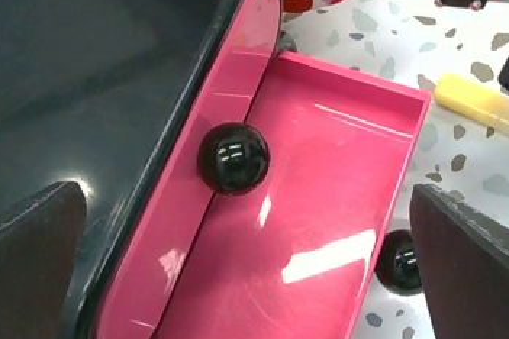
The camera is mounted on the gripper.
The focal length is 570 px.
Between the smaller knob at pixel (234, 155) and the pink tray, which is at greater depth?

pink tray

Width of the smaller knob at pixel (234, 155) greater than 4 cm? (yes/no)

No

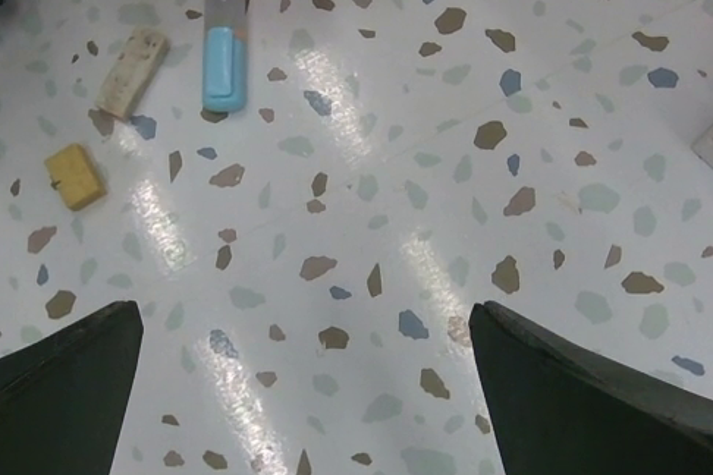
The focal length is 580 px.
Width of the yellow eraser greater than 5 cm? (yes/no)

No

